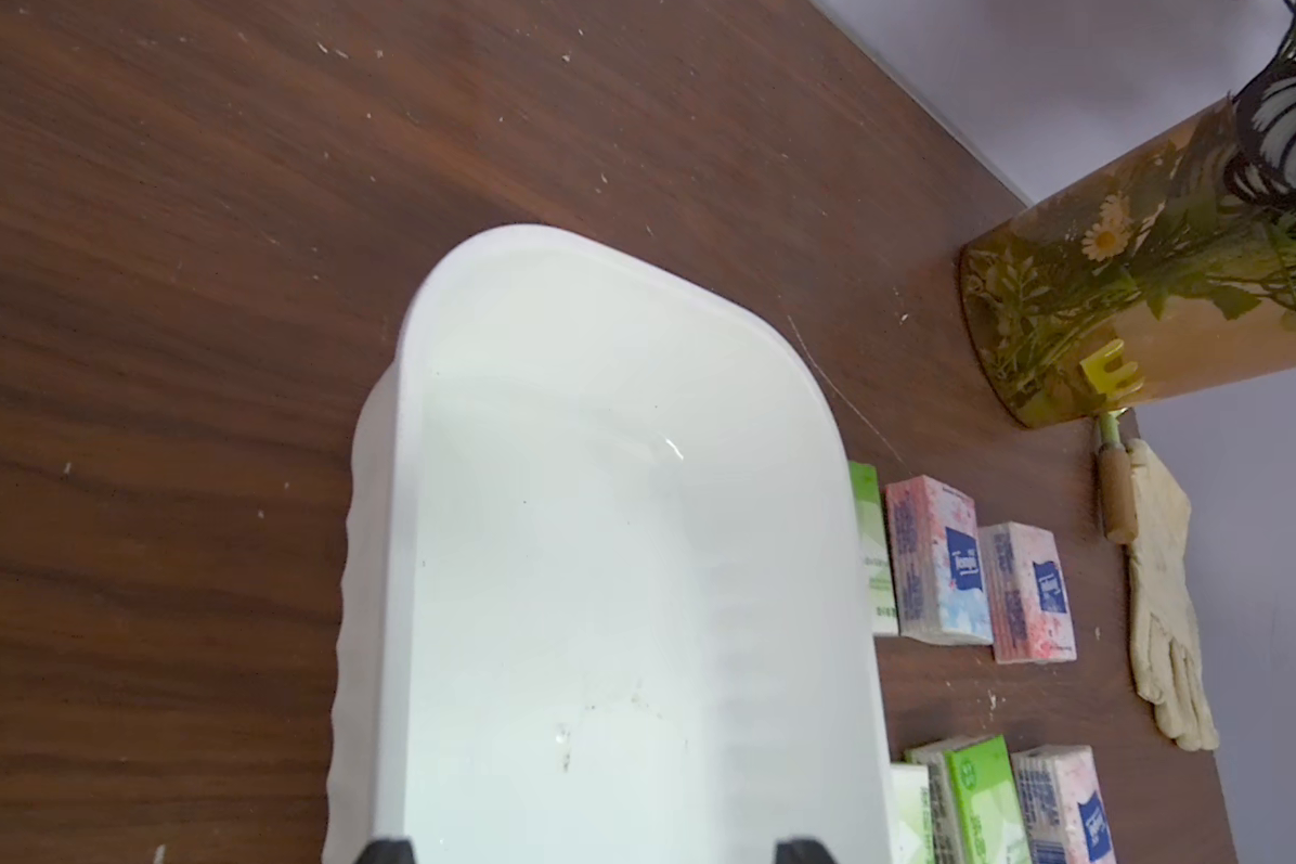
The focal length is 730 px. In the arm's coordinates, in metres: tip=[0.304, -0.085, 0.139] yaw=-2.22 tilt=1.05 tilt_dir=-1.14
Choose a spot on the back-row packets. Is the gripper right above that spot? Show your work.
Back-row packets: pixel (935, 563)
Spot straight below the gripper: (319, 812)
Error right in the image: about 0.266 m
Error up in the image: about 0.091 m
Image right, in the arm's axes = (cos(yaw), sin(yaw)) = (cos(-2.22), sin(-2.22)) = (-0.605, -0.797)
Image up, in the arm's axes = (-sin(yaw), cos(yaw)) = (0.797, -0.605)
Move = error right * image right + error up * image up = 0.266 * (-0.605, -0.797) + 0.091 * (0.797, -0.605) = (-0.088, -0.267) m
Goal = tip + move = (0.304, -0.085) + (-0.088, -0.267) = (0.216, -0.352) m
Distance to move = sqrt((-0.088)^2 + (-0.267)^2) = 0.281 m
Lined up (within 0.02 m)? 0.281 >= 0.02, so no
